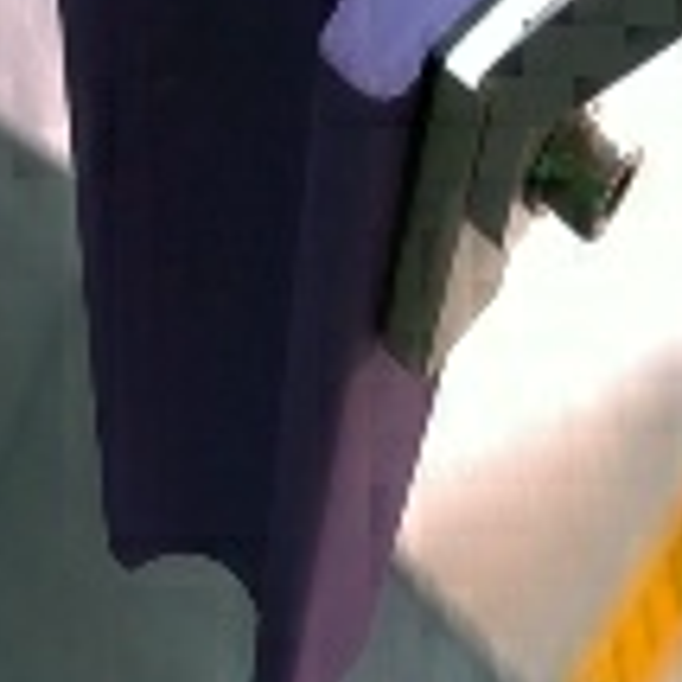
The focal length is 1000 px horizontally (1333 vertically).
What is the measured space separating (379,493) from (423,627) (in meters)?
0.26

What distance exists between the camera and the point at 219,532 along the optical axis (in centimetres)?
25.3

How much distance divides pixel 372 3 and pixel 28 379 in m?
0.38

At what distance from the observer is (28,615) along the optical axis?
407mm

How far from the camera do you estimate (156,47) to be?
16.4 cm

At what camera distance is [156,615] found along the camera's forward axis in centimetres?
42.0

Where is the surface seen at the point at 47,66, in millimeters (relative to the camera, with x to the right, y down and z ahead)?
(-214, -150, 706)

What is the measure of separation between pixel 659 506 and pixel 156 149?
0.40m

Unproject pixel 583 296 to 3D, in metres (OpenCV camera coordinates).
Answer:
(0.123, -0.017, 0.540)

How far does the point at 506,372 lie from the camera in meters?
0.54

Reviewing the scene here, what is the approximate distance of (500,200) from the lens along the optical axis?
0.13 meters

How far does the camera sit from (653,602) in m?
0.48

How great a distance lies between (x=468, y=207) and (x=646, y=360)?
422 mm

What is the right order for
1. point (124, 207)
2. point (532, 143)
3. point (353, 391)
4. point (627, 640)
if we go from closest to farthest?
point (532, 143), point (353, 391), point (124, 207), point (627, 640)

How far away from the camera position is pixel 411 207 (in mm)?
135

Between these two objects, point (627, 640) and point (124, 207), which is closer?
point (124, 207)

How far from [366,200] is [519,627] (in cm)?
42.8

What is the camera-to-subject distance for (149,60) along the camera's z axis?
165mm

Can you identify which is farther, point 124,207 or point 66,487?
point 66,487

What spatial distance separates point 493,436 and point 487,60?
16.94 inches

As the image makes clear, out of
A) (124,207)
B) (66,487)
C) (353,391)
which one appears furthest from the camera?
(66,487)

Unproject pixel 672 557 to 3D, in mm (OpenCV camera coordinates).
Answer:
(149, 74, 479)
